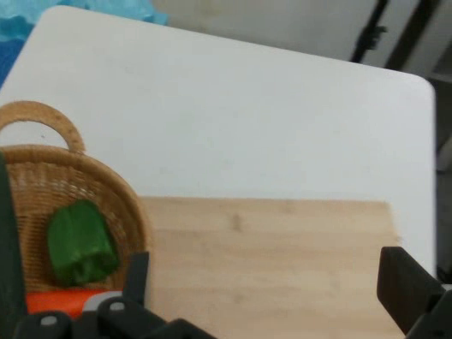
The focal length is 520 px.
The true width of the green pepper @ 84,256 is 6.2cm.
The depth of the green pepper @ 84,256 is 50.3cm.
